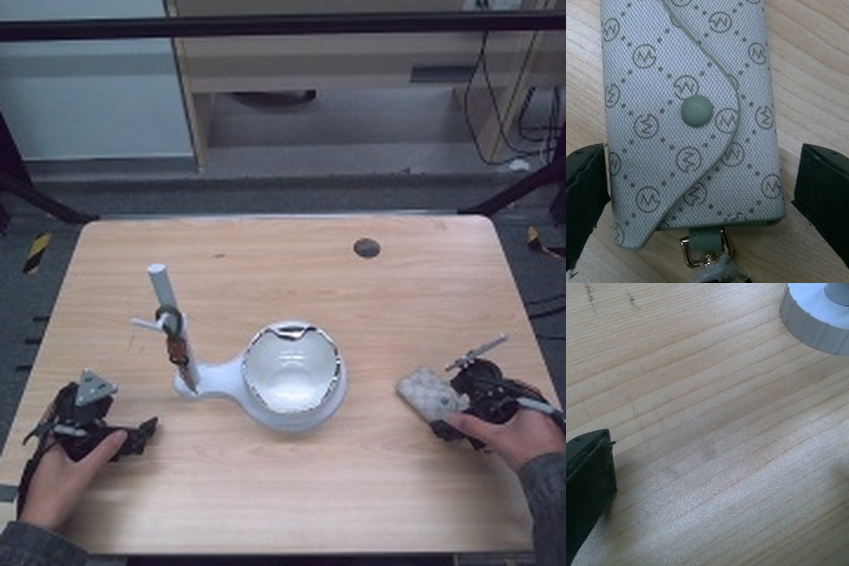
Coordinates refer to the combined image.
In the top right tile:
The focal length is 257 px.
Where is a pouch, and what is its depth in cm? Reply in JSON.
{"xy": [690, 111], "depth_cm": 8.4}
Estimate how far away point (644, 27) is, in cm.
8.9
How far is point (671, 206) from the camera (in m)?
0.086
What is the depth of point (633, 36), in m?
0.089
